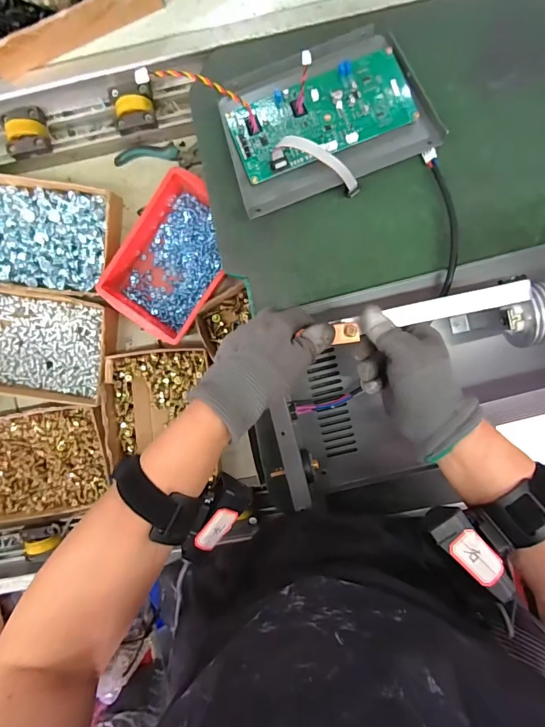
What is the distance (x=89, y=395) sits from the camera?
58.2 cm

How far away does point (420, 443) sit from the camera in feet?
1.028

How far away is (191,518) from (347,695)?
0.158m

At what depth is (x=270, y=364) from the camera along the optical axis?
30.1 cm

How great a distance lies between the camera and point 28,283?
0.545 meters

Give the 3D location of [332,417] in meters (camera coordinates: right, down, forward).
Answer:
(0.076, 0.069, 0.490)

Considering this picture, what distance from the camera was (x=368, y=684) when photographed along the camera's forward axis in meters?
0.160

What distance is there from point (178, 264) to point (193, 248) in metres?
0.032

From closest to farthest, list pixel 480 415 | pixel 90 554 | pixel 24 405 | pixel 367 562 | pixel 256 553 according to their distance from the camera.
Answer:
pixel 90 554
pixel 480 415
pixel 367 562
pixel 256 553
pixel 24 405

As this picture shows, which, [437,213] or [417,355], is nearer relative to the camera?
[417,355]

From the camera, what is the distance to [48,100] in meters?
0.509

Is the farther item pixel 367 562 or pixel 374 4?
pixel 374 4

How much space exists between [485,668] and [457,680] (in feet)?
0.071

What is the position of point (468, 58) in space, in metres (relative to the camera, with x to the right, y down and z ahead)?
(0.227, -0.352, 0.448)

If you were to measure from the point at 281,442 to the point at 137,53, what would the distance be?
19.65 inches

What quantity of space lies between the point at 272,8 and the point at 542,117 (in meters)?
0.341

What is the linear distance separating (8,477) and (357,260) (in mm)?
601

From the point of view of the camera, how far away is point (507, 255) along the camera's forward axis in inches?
18.80

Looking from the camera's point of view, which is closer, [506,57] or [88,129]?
[506,57]

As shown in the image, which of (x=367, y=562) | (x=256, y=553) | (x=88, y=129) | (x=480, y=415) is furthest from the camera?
(x=88, y=129)

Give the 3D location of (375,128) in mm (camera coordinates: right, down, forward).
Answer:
(114, -260, 428)

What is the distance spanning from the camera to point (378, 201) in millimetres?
468

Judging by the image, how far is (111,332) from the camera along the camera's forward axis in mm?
559
